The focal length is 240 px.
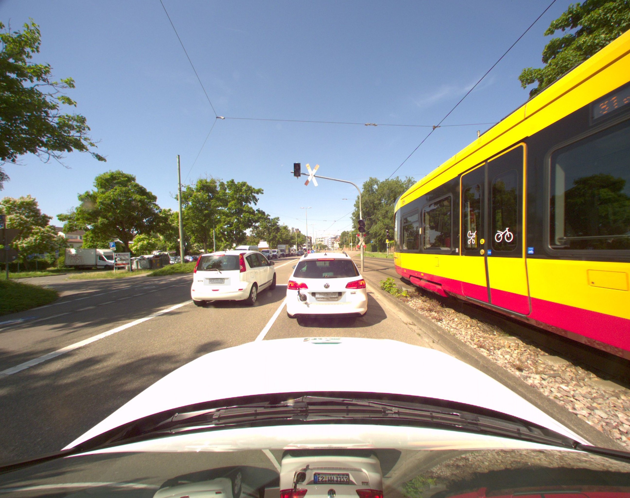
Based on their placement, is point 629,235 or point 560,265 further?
point 560,265

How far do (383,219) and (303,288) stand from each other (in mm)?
48432

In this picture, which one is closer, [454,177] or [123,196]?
[454,177]

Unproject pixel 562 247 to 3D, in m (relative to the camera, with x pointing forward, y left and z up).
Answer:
(2.72, -2.80, 0.01)

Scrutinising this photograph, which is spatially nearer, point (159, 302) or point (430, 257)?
point (430, 257)

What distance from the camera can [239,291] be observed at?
238 inches

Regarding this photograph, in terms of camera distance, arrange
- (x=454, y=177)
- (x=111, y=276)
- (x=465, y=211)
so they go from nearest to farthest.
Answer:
(x=465, y=211) → (x=454, y=177) → (x=111, y=276)

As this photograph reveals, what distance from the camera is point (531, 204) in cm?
579

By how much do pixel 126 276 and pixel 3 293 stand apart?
12.4 meters

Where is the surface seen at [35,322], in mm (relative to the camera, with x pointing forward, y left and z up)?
(5799, 6984, -1813)

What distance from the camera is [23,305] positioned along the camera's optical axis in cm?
793

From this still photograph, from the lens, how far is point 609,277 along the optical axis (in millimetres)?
2232

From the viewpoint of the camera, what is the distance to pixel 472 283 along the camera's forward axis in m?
4.34

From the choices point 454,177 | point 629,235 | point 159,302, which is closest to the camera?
point 629,235

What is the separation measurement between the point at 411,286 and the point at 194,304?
673cm

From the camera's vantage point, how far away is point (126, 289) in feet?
37.3

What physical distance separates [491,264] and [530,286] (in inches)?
28.4

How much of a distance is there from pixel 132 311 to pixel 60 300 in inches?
257

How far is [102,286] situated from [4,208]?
99.4ft

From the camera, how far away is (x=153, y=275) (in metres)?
19.1

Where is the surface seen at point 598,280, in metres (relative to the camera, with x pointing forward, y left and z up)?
(2.34, -2.76, -0.32)

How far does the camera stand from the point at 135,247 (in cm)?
4797

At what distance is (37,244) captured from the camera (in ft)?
89.9
